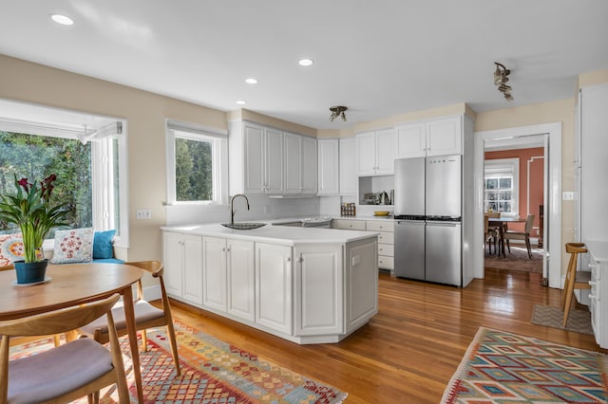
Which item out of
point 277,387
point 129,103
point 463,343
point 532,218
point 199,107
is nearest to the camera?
point 277,387

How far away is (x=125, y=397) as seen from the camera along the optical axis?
1.54 meters

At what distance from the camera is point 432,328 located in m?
3.05

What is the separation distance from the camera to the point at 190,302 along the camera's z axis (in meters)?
3.70

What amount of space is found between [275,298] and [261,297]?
0.56 ft

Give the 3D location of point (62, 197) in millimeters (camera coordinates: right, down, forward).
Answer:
(-2953, -52, 4020)

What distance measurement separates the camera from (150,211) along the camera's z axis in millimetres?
3984

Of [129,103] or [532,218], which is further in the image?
[532,218]

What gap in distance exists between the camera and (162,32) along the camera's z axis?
8.31 ft

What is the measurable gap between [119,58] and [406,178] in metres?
3.88

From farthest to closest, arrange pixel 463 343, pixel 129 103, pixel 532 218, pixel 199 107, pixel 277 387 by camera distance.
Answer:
pixel 532 218 → pixel 199 107 → pixel 129 103 → pixel 463 343 → pixel 277 387

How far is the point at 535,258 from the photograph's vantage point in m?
6.50

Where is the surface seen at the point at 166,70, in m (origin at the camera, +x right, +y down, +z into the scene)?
(-1.38, -1.32, 3.30)

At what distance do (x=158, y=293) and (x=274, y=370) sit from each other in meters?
2.30

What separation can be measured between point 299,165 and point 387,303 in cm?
284

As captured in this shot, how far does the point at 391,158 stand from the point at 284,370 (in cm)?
387

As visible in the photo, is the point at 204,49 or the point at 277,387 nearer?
the point at 277,387

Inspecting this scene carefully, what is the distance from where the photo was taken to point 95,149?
4328mm

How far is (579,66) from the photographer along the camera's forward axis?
3.27 metres

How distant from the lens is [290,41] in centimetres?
270

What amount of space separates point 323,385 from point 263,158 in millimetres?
3520

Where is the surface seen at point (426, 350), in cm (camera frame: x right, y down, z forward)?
(97, 118, 262)

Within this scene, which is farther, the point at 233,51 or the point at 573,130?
the point at 573,130
